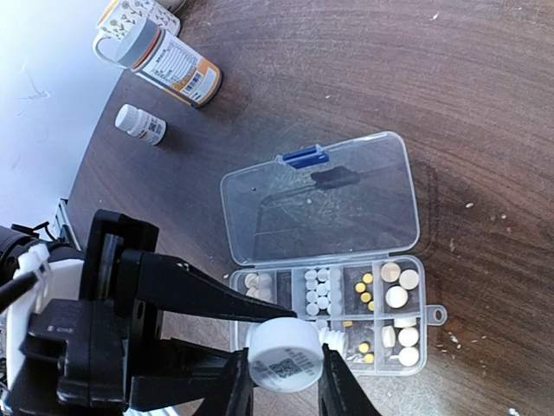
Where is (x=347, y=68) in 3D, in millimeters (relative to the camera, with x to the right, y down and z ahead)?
(52, -107, 210)

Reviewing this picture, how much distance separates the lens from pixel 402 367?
0.138 metres

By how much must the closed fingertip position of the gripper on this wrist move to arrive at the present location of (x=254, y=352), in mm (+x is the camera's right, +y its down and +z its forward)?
(-10, -11, -11)

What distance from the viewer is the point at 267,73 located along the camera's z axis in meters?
0.258

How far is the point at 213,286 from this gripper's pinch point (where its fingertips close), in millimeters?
48

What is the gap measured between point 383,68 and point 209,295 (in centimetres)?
19.0

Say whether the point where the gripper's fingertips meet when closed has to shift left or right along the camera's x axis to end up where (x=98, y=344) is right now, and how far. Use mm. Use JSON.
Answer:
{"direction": "left", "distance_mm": 38}

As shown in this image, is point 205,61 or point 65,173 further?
point 65,173

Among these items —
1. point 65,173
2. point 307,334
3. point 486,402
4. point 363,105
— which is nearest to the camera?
point 307,334

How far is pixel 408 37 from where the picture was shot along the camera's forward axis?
0.608 ft

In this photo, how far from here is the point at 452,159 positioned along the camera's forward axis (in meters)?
0.153

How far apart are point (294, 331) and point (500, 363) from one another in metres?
0.126

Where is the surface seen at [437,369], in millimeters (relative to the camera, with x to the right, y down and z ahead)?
(87, 91, 130)

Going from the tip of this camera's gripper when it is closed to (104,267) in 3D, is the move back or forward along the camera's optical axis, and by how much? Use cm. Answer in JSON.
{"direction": "forward", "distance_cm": 1.7}

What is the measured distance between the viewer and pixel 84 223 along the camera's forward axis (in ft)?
1.427

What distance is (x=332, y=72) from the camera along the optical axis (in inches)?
8.54

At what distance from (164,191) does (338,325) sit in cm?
23.0

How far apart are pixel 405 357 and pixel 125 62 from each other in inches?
12.32

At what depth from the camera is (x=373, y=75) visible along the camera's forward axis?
0.196 m

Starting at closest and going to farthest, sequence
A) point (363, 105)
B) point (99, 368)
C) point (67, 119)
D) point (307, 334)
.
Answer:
point (99, 368)
point (307, 334)
point (363, 105)
point (67, 119)

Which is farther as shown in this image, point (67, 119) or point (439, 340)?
point (67, 119)

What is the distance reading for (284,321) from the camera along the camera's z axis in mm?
87

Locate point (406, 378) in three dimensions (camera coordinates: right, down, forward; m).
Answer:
(0.072, 0.098, 0.138)

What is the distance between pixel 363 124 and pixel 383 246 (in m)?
0.084

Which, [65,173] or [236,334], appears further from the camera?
[65,173]

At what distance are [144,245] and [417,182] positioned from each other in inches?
6.20

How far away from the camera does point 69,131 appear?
0.522 m
